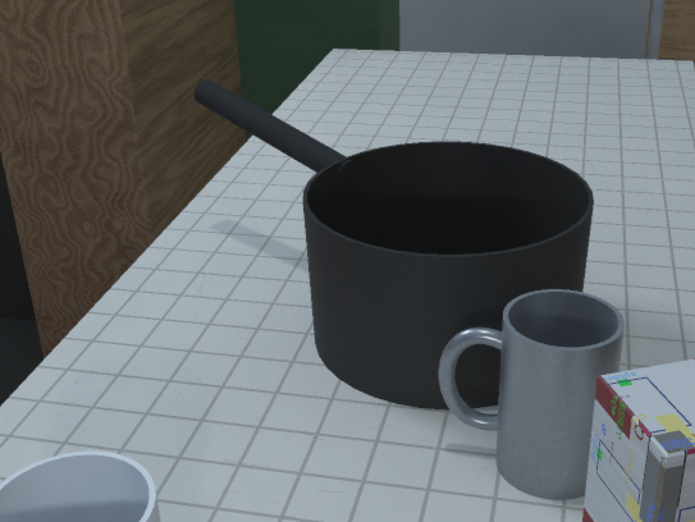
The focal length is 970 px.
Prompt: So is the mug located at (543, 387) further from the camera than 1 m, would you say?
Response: No.

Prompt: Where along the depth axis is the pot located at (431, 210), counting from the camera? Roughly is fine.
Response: I'd say 0.78 m.

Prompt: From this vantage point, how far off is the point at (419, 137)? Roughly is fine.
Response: About 1.10 m from the camera.

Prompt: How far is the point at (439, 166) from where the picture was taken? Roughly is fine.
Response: It's 0.77 m away.

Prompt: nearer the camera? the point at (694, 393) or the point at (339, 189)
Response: The nearer one is the point at (694, 393).

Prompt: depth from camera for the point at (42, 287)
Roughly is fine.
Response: It's 1.71 m away.

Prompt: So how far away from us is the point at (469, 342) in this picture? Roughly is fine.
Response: It's roughly 0.56 m from the lens.

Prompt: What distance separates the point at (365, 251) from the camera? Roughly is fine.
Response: The depth is 0.60 m.

